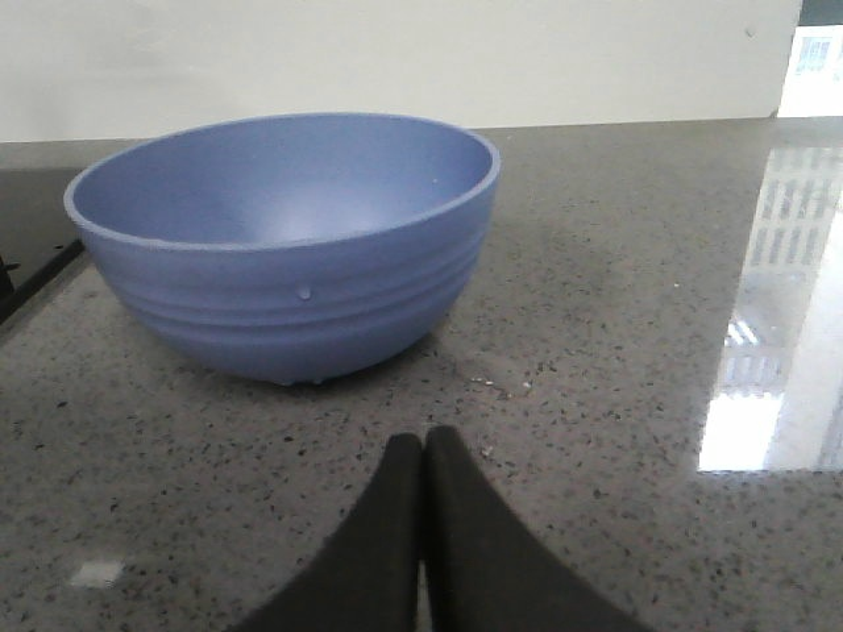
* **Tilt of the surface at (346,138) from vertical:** 12°
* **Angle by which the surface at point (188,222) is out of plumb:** 10°
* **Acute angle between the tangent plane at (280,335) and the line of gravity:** 17°
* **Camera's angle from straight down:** 59°
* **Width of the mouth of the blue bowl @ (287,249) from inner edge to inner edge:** 14.7 centimeters
